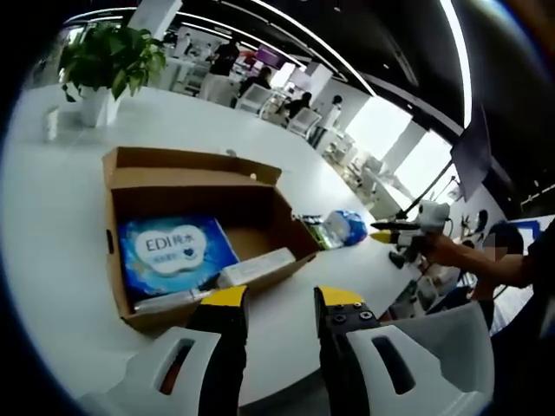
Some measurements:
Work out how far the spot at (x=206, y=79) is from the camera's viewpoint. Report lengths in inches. 81 in.
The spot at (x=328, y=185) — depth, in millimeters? 808 mm.
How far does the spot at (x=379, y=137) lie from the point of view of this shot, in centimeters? 449 cm.
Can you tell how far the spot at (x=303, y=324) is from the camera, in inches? 10 in.
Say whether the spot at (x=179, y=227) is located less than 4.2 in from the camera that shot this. Nope.
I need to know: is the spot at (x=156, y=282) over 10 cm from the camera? Yep.
